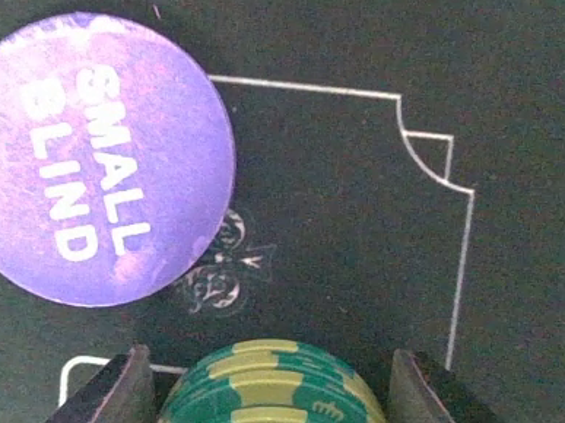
### What distance separates pixel 250,308 from the camera in centimeters? No need to be exact. Answer in a sentence.
Pixel 250,308 appears at a camera distance of 10 cm.

### How far apart are pixel 481,101 and pixel 9,352 in real space, point to point in centimeters? No need to be exact. Answer in a sentence.
As the crow flies, pixel 481,101 to pixel 9,352 is 9 cm.

### distance from camera to pixel 102,390 in centimeters? No need to be exact. Answer in a sentence.
In this image, the depth of pixel 102,390 is roughly 7 cm.

### How far off is pixel 481,101 from whoever took this picture in centimeters? No need to be exact. Answer in a sentence.
Measured from the camera, pixel 481,101 is 9 cm away.

